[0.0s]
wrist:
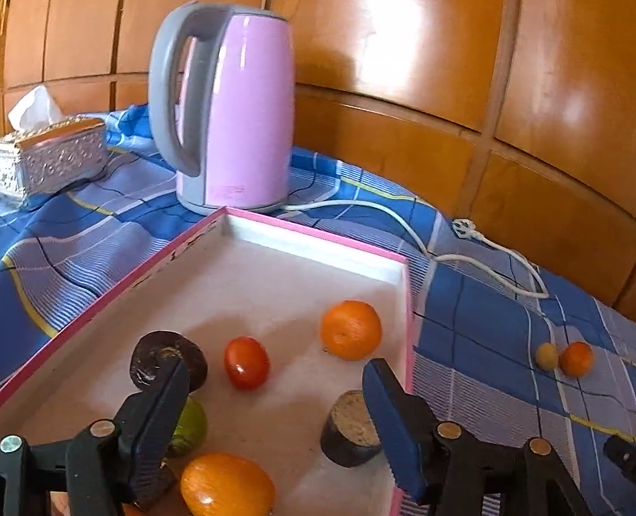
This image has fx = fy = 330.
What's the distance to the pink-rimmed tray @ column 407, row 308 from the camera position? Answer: 23.7 cm.
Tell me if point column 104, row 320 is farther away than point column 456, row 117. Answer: No.
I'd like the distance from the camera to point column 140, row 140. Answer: 60.3 cm.
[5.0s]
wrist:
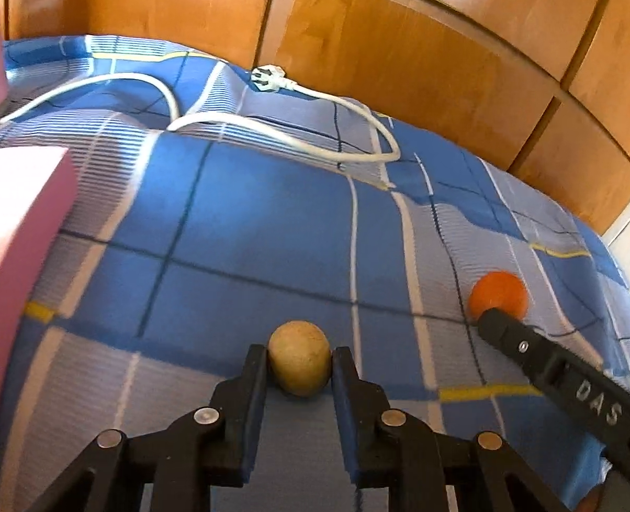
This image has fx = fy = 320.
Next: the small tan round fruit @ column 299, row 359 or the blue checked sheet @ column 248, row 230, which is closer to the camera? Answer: The small tan round fruit.
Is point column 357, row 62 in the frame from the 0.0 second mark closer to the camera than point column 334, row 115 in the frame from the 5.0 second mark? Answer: No.
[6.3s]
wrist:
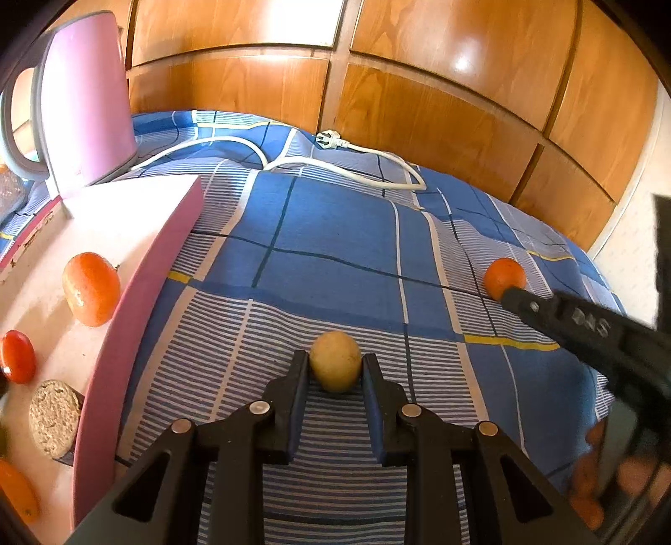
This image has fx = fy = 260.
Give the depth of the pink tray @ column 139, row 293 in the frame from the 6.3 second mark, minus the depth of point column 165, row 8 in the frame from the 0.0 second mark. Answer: -38.1 cm.
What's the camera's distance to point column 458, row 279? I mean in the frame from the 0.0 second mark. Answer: 33.6 cm.
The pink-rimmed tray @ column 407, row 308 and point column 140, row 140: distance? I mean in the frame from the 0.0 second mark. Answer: 63.8 cm.
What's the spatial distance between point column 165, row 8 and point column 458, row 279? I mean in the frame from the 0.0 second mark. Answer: 70.4 cm.
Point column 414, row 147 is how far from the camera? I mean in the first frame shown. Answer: 48.7 cm.
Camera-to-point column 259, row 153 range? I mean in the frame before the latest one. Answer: 20.0 cm.
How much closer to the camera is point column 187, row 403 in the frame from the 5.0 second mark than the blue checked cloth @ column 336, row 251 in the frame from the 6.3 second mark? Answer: 8.3 cm.
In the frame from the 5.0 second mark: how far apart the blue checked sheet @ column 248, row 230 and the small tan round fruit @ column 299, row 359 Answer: 8.5 cm.
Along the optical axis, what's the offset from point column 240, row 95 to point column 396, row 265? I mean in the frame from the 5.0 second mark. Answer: -8.7 cm.
